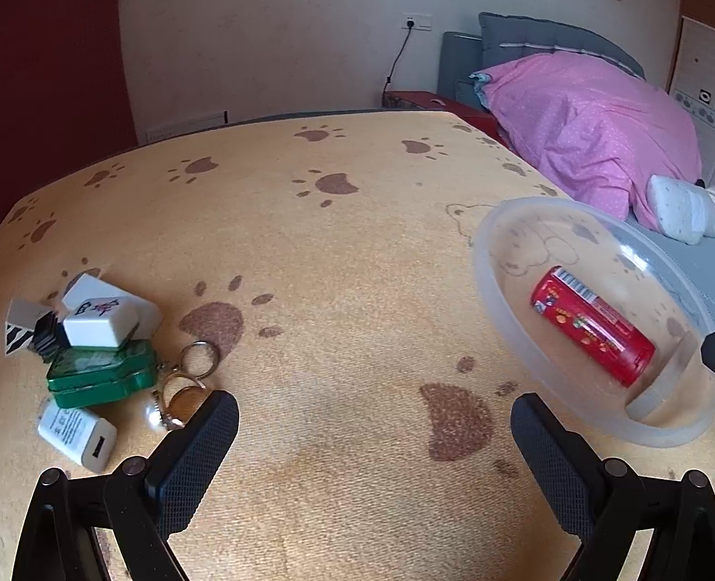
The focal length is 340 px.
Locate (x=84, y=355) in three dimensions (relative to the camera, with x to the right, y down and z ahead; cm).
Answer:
(-14.8, 3.4, 13.8)

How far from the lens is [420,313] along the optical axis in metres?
0.206

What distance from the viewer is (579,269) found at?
0.802 feet

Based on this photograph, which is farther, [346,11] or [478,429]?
[346,11]

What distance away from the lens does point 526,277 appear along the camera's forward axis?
233mm

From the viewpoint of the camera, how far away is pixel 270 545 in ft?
0.368

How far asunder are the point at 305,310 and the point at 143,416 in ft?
0.375

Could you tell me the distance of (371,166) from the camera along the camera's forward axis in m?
0.340

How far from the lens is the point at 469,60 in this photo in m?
1.387

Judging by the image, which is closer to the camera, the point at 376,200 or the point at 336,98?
the point at 376,200

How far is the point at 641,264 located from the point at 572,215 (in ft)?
0.293

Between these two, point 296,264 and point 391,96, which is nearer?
point 296,264

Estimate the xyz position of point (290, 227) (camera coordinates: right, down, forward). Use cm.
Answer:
(-5.2, -4.9, 26.0)

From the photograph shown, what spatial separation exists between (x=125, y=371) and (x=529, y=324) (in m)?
0.237

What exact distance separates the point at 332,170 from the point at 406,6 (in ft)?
5.145

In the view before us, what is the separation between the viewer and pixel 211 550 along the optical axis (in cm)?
10.7

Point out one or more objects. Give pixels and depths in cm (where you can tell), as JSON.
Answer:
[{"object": "red can", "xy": [594, 334], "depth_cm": 16.8}, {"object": "white charger", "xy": [76, 436]}, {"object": "key ring", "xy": [199, 359]}, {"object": "block", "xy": [661, 392]}, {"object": "pearl ring", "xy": [168, 409]}, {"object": "green tin", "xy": [104, 373], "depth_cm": 12.9}]

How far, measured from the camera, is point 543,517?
11.8 cm
